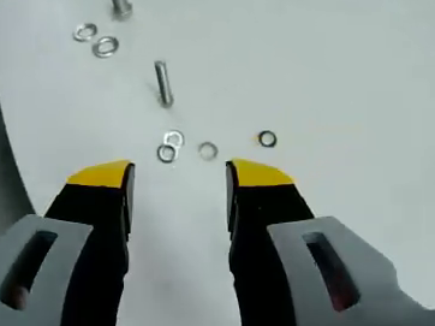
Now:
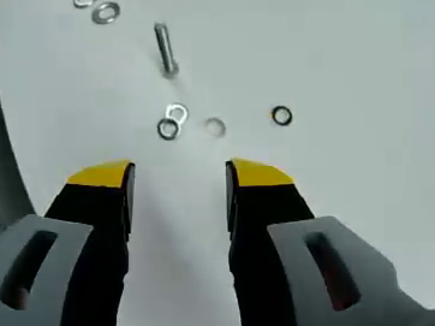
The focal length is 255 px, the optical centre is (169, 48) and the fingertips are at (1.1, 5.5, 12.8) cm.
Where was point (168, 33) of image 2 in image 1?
[167, 68]
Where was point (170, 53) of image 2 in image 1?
[167, 86]
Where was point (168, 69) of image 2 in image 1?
[165, 100]
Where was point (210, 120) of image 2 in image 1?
[203, 144]
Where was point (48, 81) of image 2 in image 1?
[52, 110]
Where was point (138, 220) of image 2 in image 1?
[137, 223]
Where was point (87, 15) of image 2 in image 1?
[86, 48]
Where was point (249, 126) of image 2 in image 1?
[238, 148]
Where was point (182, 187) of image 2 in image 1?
[179, 204]
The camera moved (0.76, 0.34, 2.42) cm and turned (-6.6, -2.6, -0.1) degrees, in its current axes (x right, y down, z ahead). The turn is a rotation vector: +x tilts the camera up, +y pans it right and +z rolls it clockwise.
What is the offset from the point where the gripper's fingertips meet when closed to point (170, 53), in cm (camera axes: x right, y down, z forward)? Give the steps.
Same point in image 1: (167, 86)
Lens distortion: small
Without the rotation = (167, 86) rotated by (6.6, 2.6, 0.1) degrees = (179, 56)
Disparity in x = 179 − 170 = 9 px, too small to triangulate
Estimated depth ≈ 21.1 cm
Right of the camera = (x − centre x) × depth / focal length = (170 − 169) × 21.1 / 255 = 0.1 cm
Down from the camera = (y − centre y) × depth / focal length = (53 − 48) × 21.1 / 255 = 0.4 cm
Offset = (right, down, depth) − fingertips = (0.1, 0.4, 21.1) − (1.1, 5.5, 12.8) = (-1.0, -5.1, 8.3) cm
Between the fingers? no
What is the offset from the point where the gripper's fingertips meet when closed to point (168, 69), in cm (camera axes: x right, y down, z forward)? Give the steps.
Same point in image 1: (165, 100)
Lens distortion: small
Without the rotation = (165, 100) rotated by (6.6, 2.6, 0.1) degrees = (176, 70)
Disparity in x = 176 − 168 = 8 px, too small to triangulate
Estimated depth ≈ 22.4 cm
Right of the camera = (x − centre x) × depth / focal length = (168 − 169) × 22.4 / 255 = -0.1 cm
Down from the camera = (y − centre y) × depth / focal length = (69 − 48) × 22.4 / 255 = 1.8 cm
Offset = (right, down, depth) − fingertips = (-0.1, 1.8, 22.4) − (1.1, 5.5, 12.8) = (-1.2, -3.7, 9.6) cm
Between the fingers? no
